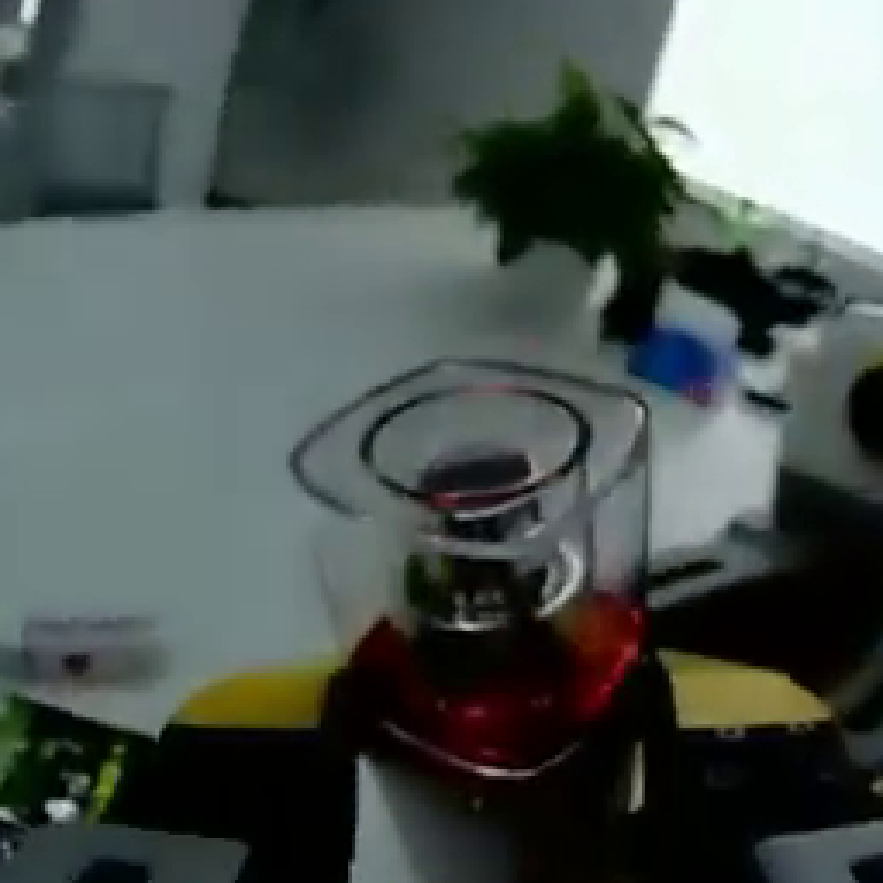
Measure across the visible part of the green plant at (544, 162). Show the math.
Physical size ≈ 31.8 cm
Edge pixels: (460, 153), (676, 178)
Apparent size = √((676 - 460)² + (178 - 153)²) = 217 px
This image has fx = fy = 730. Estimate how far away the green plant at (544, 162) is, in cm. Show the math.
Distance = focal length × physical size / apparent size = 730 × 31.8 / 217 = 107.0 cm
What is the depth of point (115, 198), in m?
1.801
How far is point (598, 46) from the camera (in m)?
2.384
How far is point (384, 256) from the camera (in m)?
1.198
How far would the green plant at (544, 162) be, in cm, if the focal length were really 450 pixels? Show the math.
Distance = focal length × physical size / apparent size = 450 × 31.8 / 217 = 65.9 cm
